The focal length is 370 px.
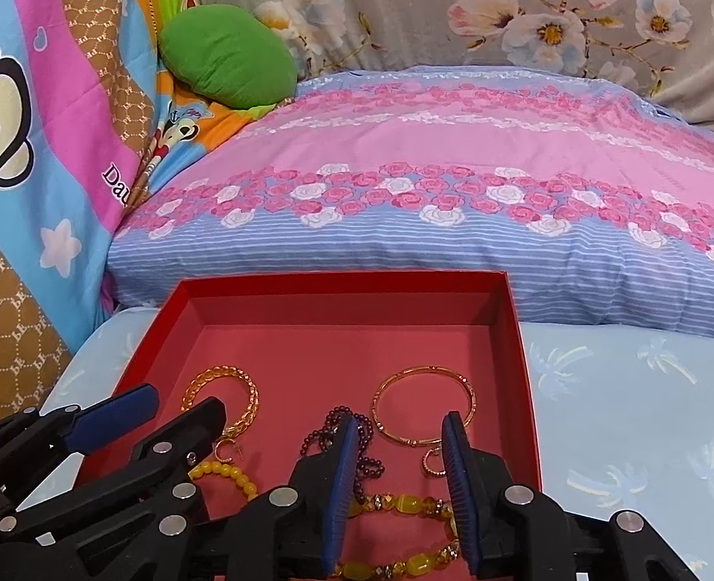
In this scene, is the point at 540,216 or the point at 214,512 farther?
the point at 540,216

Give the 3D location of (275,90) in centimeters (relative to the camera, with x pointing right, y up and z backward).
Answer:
(-18.8, 44.2, -72.5)

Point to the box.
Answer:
(337, 356)

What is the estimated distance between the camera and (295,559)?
5.9 cm

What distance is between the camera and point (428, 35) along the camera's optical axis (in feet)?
2.57

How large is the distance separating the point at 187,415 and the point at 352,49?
101.3cm

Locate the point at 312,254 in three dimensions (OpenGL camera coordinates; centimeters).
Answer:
(-3.7, 3.0, -30.5)

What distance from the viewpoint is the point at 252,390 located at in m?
0.23

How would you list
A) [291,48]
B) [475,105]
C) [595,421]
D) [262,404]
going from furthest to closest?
[291,48] > [475,105] > [262,404] > [595,421]

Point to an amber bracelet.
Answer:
(397, 505)

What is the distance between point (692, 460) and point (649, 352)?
89 millimetres

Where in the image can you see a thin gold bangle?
(376, 412)

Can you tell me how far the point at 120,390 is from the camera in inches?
7.77

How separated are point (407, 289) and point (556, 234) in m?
0.14

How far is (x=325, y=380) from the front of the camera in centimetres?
23.6

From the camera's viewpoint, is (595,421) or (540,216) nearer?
(595,421)

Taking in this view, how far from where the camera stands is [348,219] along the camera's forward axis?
32.0 cm

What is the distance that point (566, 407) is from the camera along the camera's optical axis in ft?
0.62

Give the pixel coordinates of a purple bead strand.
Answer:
[331, 421]

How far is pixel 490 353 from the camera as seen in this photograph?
23.0cm

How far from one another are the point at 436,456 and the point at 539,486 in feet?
0.24
